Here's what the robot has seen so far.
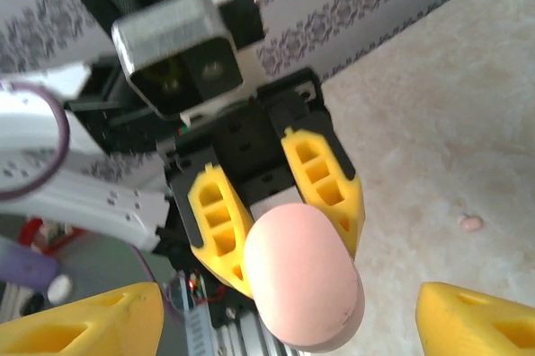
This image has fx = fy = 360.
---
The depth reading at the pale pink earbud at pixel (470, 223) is 41.9 centimetres.
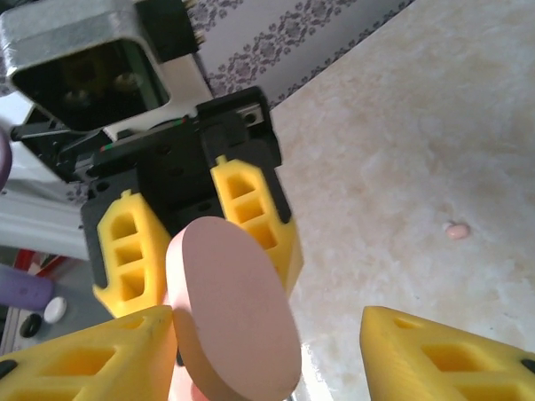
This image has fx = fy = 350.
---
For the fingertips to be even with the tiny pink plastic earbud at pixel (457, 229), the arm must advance 26.3 centimetres.
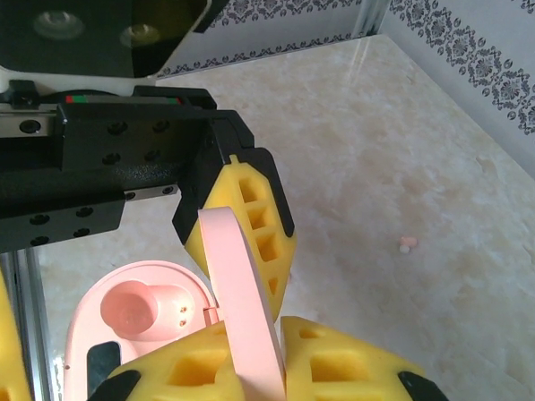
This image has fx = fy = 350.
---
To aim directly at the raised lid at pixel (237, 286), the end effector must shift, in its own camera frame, up.
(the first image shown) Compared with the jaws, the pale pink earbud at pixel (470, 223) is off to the right.
